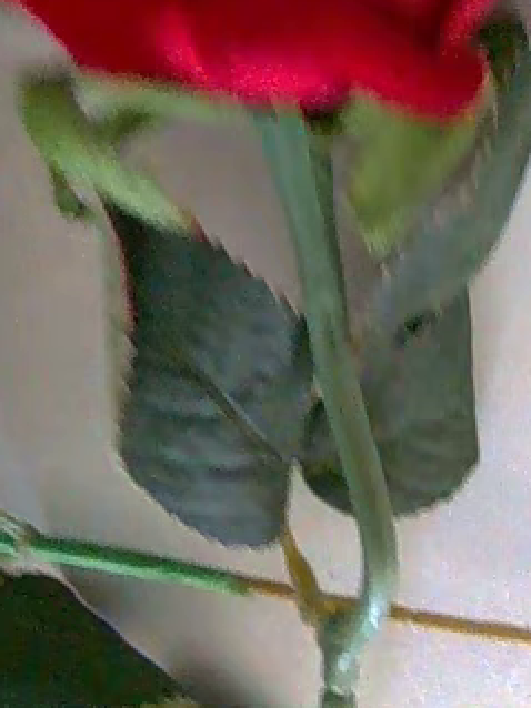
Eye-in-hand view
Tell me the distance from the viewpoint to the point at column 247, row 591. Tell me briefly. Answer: Close to 163 mm.
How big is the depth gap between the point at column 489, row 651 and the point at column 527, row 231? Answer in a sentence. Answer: The point at column 489, row 651 is farther by 34 mm.
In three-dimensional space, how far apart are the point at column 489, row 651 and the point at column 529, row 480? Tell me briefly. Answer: 37 mm
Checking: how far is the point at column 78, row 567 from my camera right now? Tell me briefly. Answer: 166 mm, roughly.
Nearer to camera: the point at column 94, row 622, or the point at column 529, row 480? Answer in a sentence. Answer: The point at column 529, row 480 is in front.
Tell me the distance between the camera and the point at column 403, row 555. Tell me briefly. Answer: Looks like 156 mm.
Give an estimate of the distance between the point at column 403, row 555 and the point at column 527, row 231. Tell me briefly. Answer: Best guess: 62 mm.
